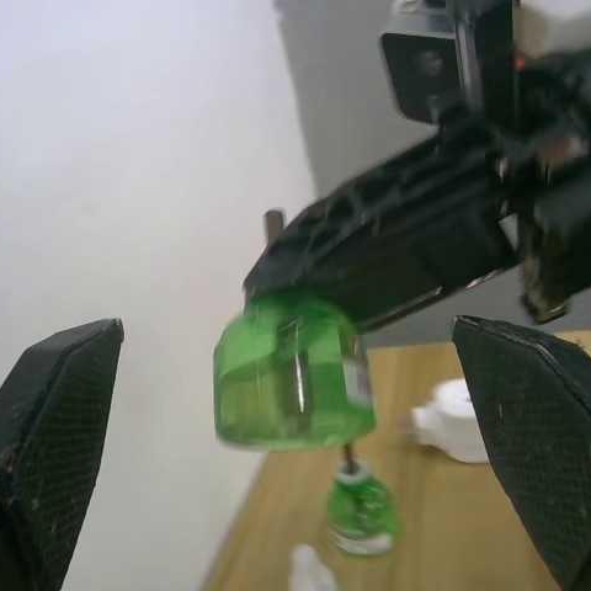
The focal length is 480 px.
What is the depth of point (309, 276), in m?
0.114
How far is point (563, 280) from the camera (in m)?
0.107
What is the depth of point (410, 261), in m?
0.113
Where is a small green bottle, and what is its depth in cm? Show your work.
Pixel: (362, 511)
Opposite edges: (363, 462), (363, 554)
Apparent size = 554 - 462 = 92 px
Actual size ≈ 5.7 cm
Depth = focal length * actual size / apparent size = 480 * 5.7 / 92 = 29.7 cm
